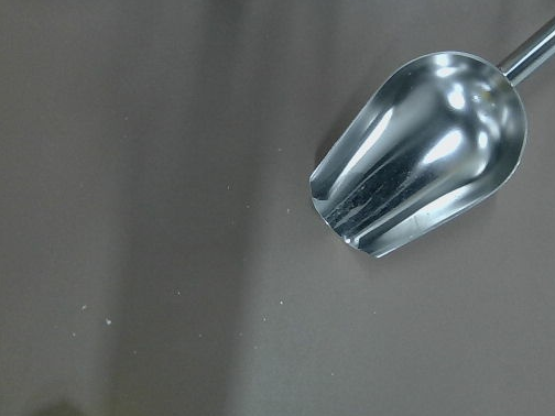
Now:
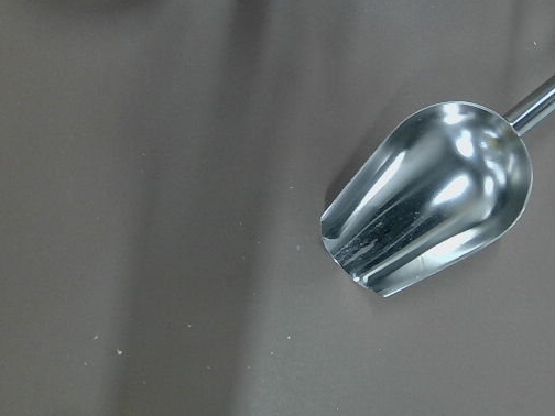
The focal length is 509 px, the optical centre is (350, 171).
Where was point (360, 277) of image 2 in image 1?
[351, 239]
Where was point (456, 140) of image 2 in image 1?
[448, 94]
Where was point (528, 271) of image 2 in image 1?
[524, 229]
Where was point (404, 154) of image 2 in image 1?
[394, 110]
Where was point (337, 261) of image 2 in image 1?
[328, 223]
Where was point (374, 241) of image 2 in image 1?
[366, 202]
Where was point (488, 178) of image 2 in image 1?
[481, 132]
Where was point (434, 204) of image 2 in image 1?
[426, 162]
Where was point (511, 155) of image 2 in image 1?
[505, 107]
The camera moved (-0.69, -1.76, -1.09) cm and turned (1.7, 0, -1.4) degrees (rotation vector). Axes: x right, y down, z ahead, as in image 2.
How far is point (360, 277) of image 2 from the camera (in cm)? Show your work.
Same point in image 1: (351, 239)
Lens distortion: small
With the camera's turn undone = (351, 239) rotated by (-1.7, 0, 1.4) degrees = (349, 254)
Shift in y = 254 − 277 = -23 px
Pixels from centre = 254 − 171 = 83 px
Depth = (focal length × move down − pixels from centre × move ahead) / shift = (509 × (-1.76) − 83 × (-1.09)) / (-23) = (-895.84 − (-90.47)) / (-23) = -805.37 / (-23) = 35.0 cm
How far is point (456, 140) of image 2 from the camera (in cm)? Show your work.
Same point in image 1: (448, 94)
Lens distortion: small
With the camera's turn undone = (448, 94) rotated by (-1.7, 0, 1.4) degrees = (449, 112)
Shift in y = 112 − 140 = -28 px
Pixels from centre = 112 − 171 = -59 px
Depth = (focal length × move down − pixels from centre × move ahead) / shift = (509 × (-1.76) − (-59) × (-1.09)) / (-28) = (-895.84 − 64.31) / (-28) = -960.15 / (-28) = 34.3 cm
